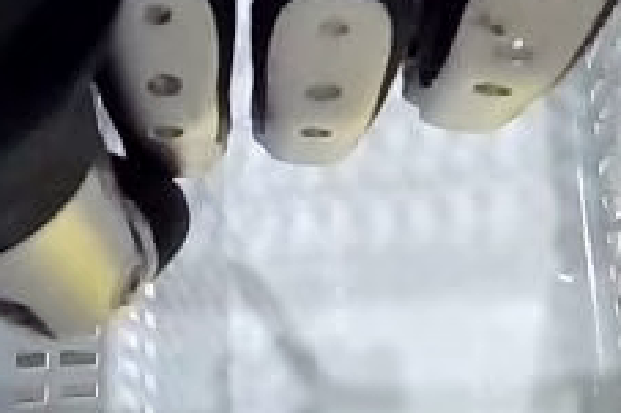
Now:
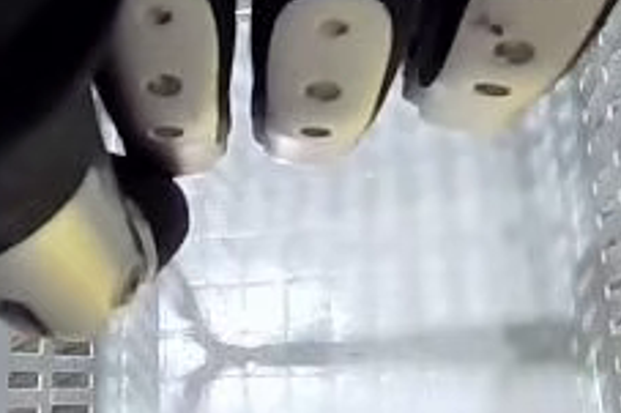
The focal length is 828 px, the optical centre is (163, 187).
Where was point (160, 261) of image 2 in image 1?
on the gripper
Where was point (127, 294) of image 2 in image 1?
on the gripper
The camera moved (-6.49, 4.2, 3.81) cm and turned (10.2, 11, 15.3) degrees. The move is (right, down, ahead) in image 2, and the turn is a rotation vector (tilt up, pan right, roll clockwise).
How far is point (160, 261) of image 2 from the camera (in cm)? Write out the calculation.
Same point in image 1: it moves with the camera, so can't triangulate
Estimated depth ≈ 11.5 cm
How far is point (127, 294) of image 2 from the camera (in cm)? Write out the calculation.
Same point in image 1: it moves with the camera, so can't triangulate
Estimated depth ≈ 10.5 cm
